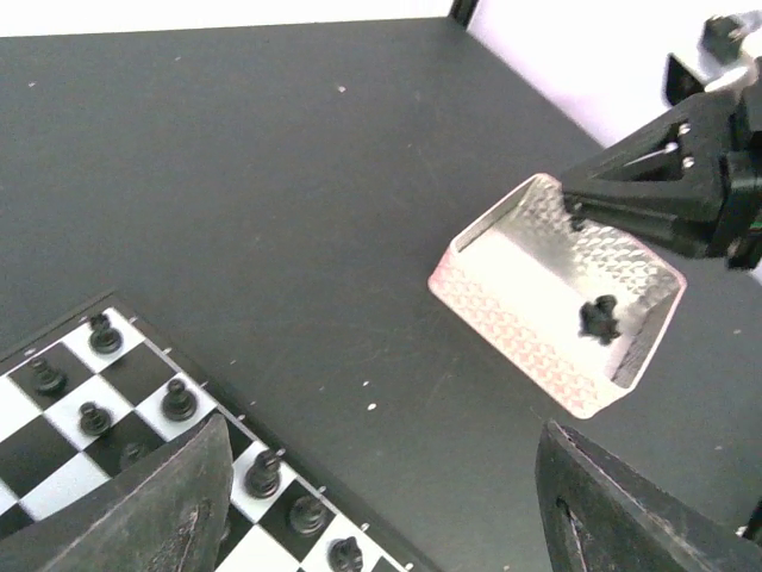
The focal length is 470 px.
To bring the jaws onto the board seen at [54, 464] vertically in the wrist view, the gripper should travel 11.2 cm down.
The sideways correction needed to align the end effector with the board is 17.0 cm left.
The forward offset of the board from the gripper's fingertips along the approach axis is 10.0 cm.
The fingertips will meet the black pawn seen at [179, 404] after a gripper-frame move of 11.6 cm left, 9.9 cm down and 13.3 cm forward.
